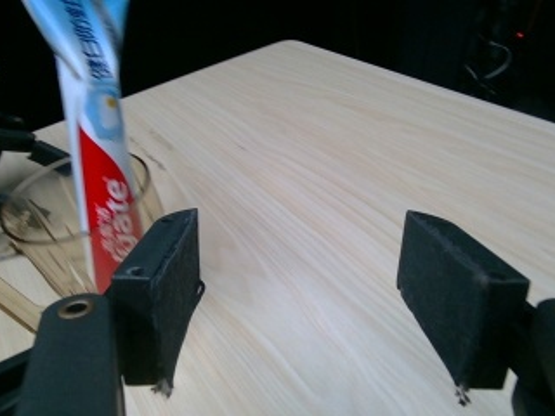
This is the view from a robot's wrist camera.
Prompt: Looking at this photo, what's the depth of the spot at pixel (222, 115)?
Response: 45.6cm

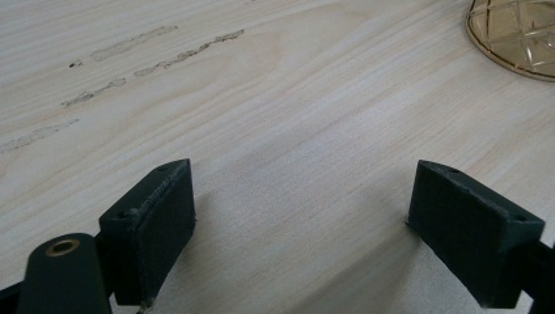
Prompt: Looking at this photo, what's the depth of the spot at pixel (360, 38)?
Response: 16.4cm

